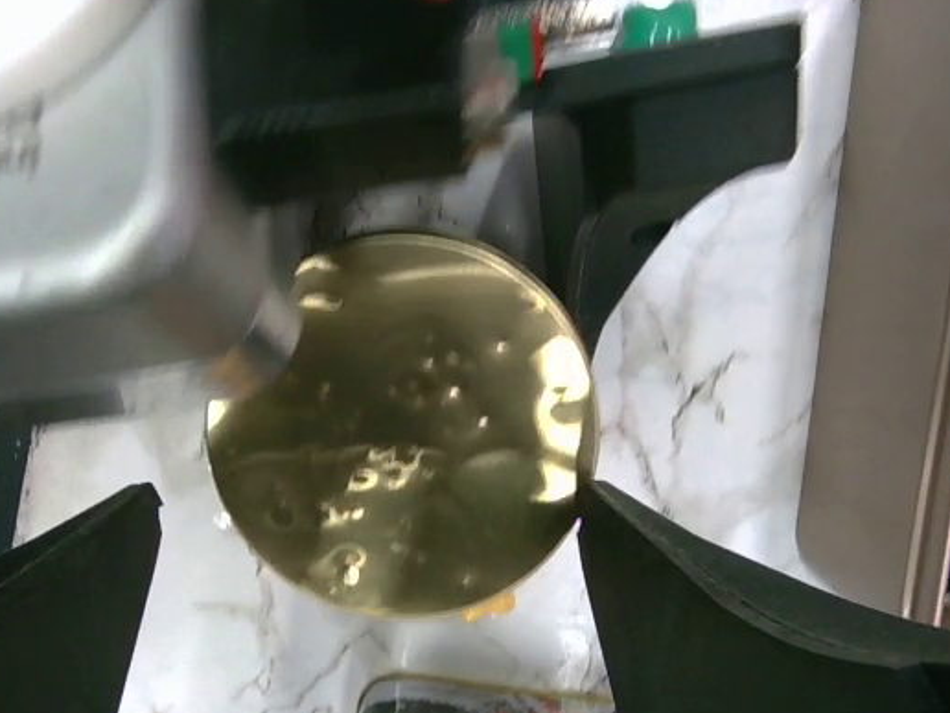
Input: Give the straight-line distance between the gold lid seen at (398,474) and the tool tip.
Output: Close to 0.9 centimetres.
